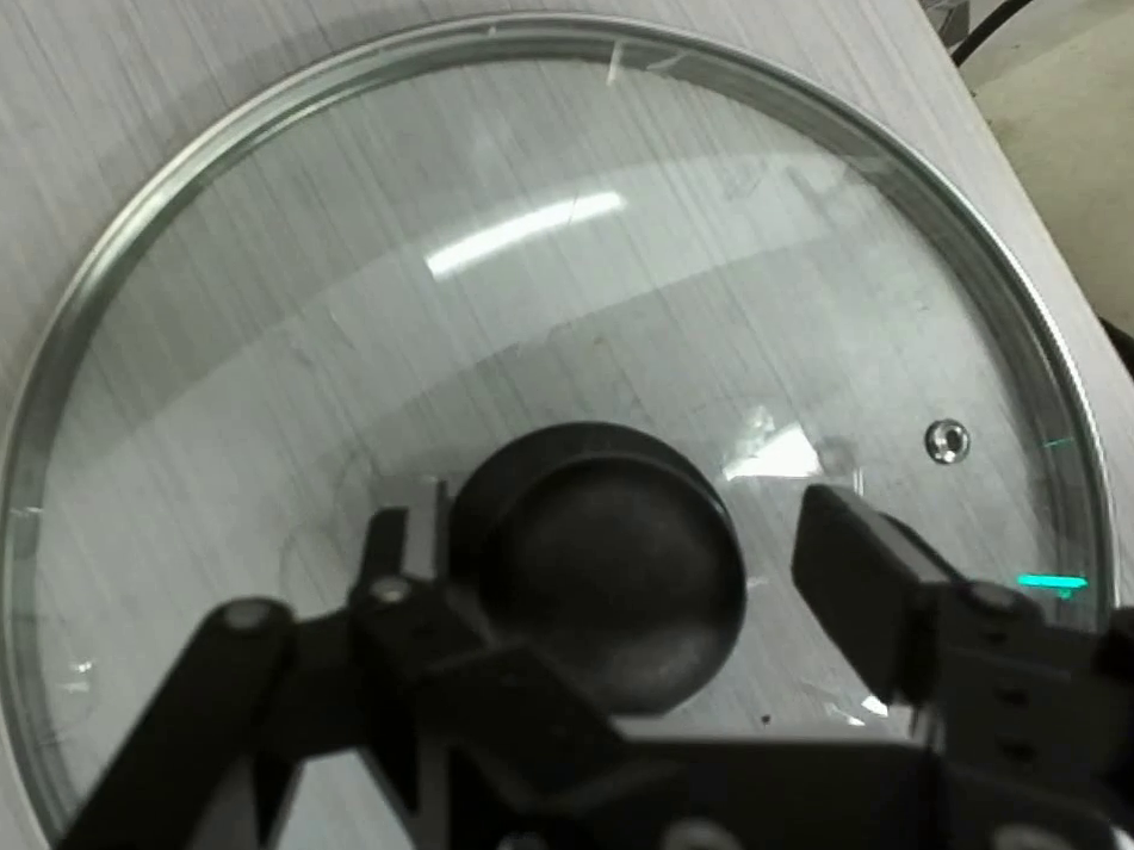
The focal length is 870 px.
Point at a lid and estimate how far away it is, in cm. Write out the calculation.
Location: (541, 222)
Edge pixels: (5, 460), (1049, 328)
Span in pixels = √((1049 - 5)² + (460 - 328)²) = 1052 px
Real span ≈ 25.0 cm
Distance = focal length · real span / span in pixels = 870 · 25.0 / 1052 = 20.7 cm
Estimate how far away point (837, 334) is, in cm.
21.5
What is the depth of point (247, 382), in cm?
20.7
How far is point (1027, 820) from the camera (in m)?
0.075
